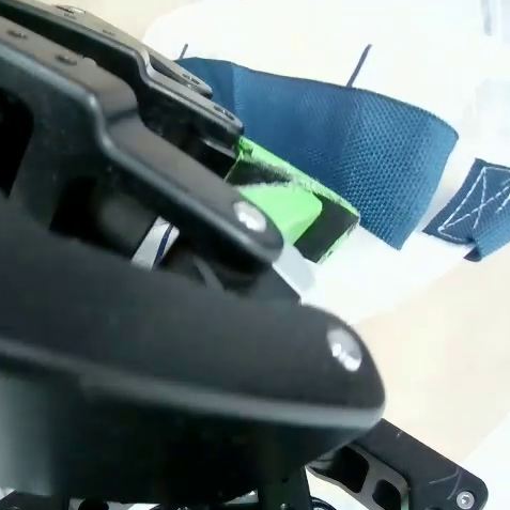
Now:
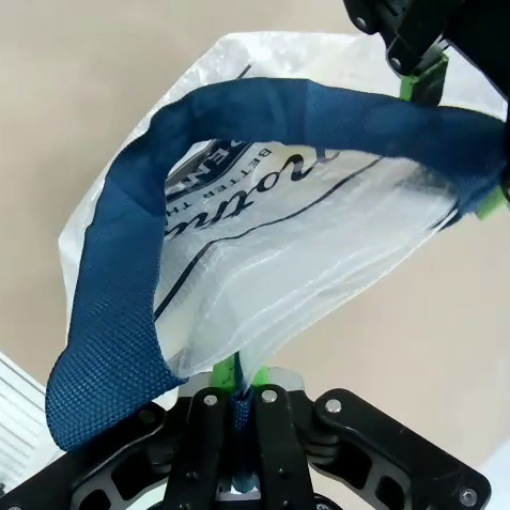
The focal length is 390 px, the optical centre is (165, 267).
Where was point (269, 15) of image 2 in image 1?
out of view
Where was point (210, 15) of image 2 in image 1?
out of view
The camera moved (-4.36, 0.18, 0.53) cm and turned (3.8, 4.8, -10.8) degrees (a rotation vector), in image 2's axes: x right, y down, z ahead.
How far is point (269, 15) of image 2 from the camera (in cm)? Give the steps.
Match in image 1: out of view, so can't triangulate
Depth by eye ≈ 29.9 cm
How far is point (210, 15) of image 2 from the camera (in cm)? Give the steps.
Match in image 1: out of view, so can't triangulate
Depth by eye ≈ 30.1 cm
